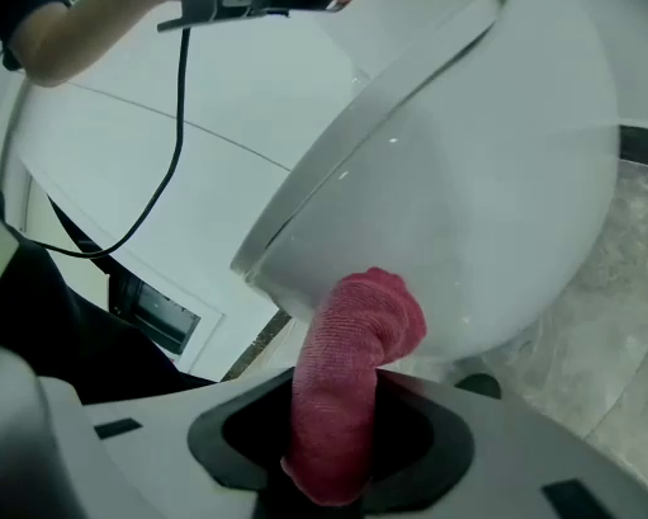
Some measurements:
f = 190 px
How far does the pink cloth located at x=349, y=369 lie from the point of view of this shot in cm?
6.7
Is point x=232, y=126 in front of point x=208, y=361, as seen from the camera? Answer yes or no.
Yes.
How far is point x=227, y=350 from where the picture was taken in cm?
104.4
How far from point x=208, y=361 is the pink cloth located at x=349, y=369 in cm?
137.9
Is distance camera to point x=245, y=111 smaller than 140cm? Answer yes or no.
Yes.
